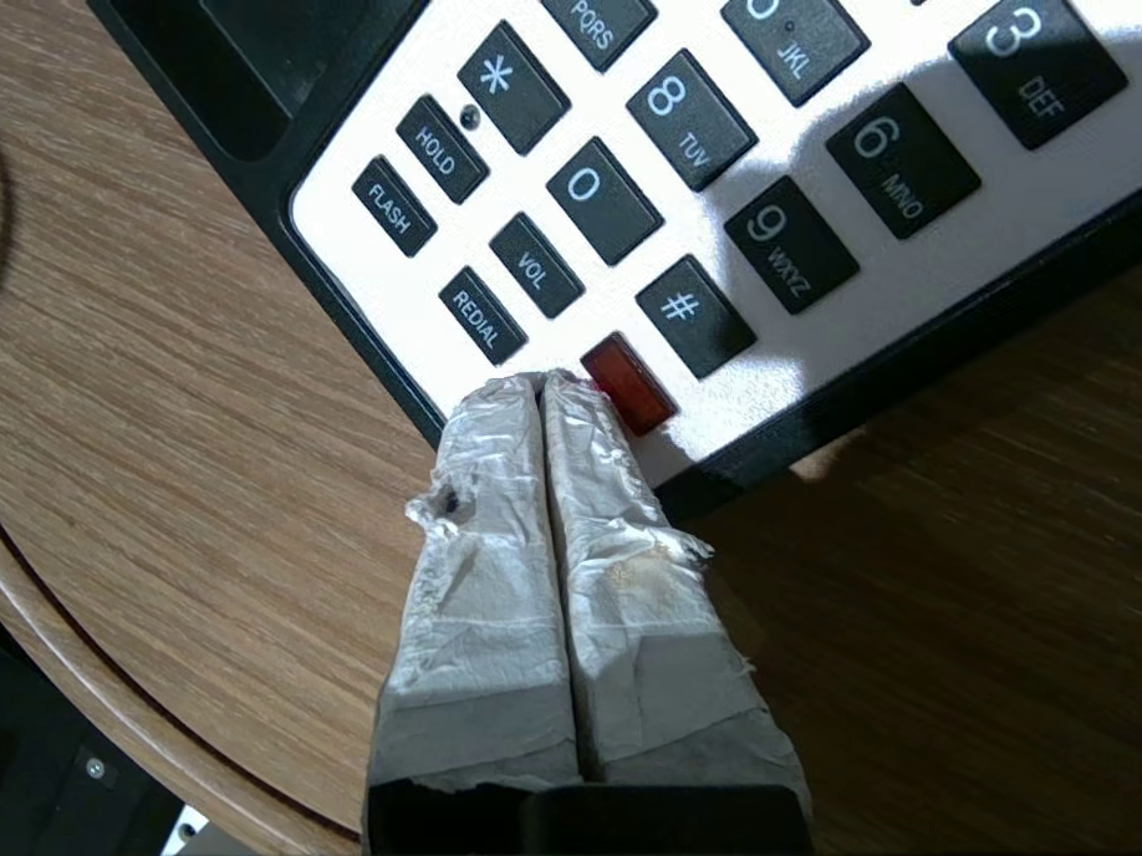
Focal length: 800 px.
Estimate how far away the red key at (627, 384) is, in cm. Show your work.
Real size ≈ 1.6 cm
Opposite edges: (598, 344), (657, 426)
Size in pixels = √((657 − 598)² + (426 − 344)²) = 101 px
Distance from the camera = focal length × real size ÷ size in pixels = 800 × 1.6 ÷ 101 = 12.7 cm
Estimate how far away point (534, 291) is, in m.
0.125
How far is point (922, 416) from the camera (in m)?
0.131
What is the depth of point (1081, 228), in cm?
9.0
